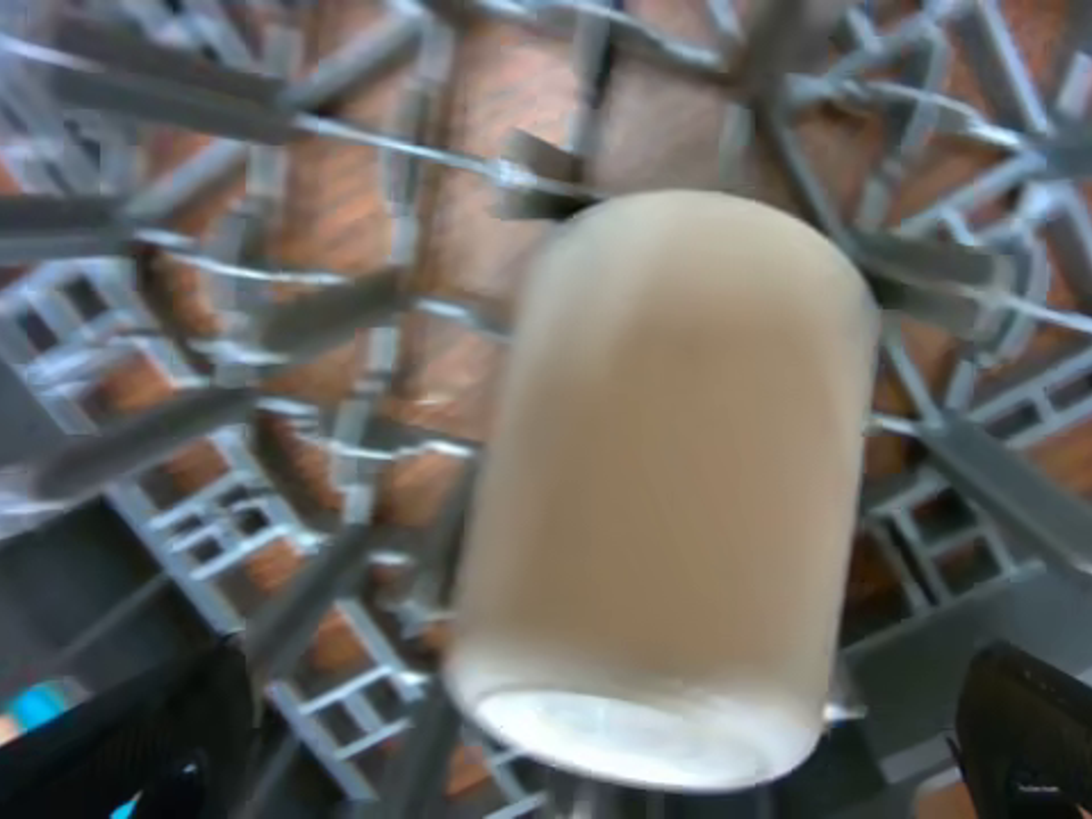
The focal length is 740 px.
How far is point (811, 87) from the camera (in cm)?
16.8
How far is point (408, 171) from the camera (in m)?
0.173
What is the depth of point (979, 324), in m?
0.121
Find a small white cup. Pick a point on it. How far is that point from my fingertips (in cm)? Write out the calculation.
Where the fingertips would meet: pixel (601, 678), depth ≈ 9.5 cm
Small white cup: pixel (667, 481), depth ≈ 10.5 cm
Ahead = object depth − fingertip depth = 10.5 − 9.5 = 1.0 cm
Right of the fingertips ≈ 0.9 cm
Down from the fingertips ≈ -2.4 cm
Total distance = √(ahead² + right² + down²) = √(1.0² + 0.9² + (-2.4)²) = 2.8 cm
